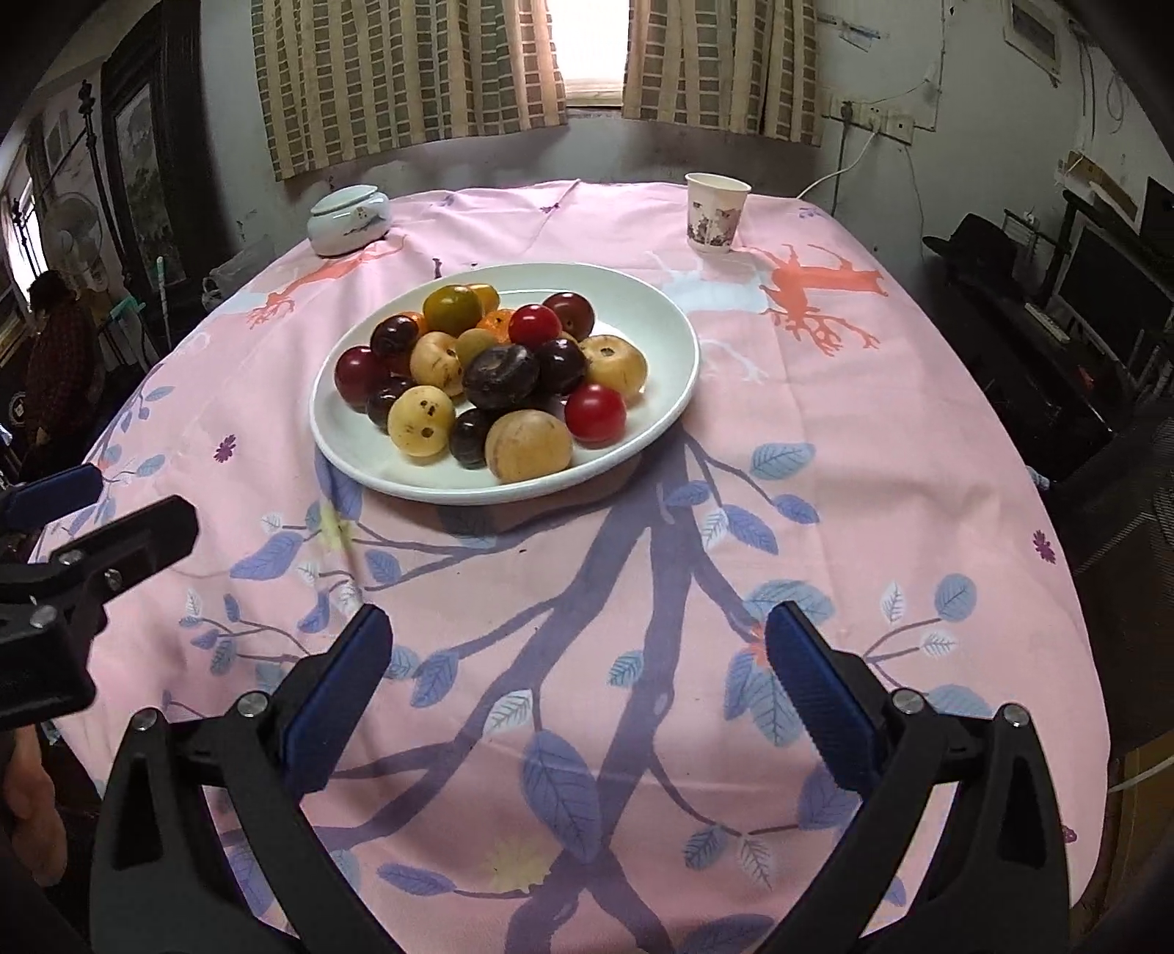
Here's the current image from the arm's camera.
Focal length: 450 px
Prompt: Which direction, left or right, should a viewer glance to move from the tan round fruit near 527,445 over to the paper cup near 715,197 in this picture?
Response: Right.

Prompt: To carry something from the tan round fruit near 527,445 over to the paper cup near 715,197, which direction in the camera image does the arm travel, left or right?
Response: Right.

